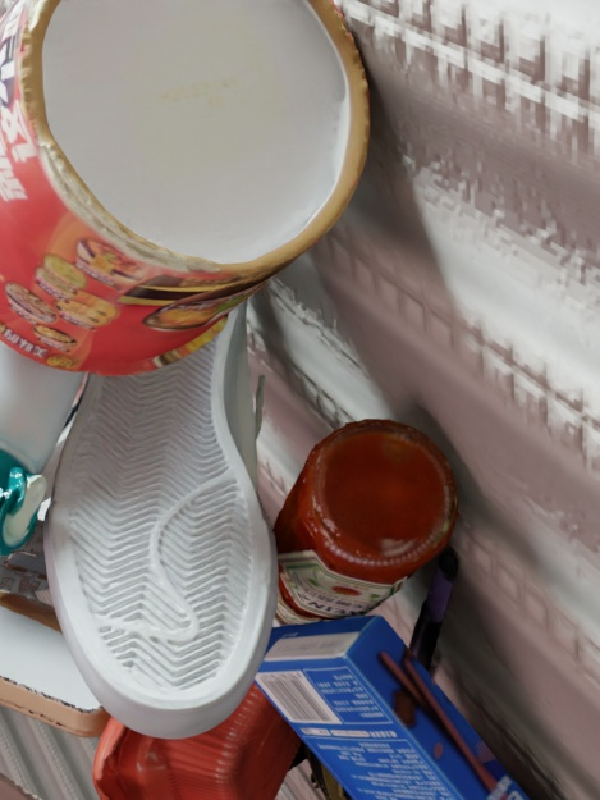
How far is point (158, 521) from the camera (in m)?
0.451
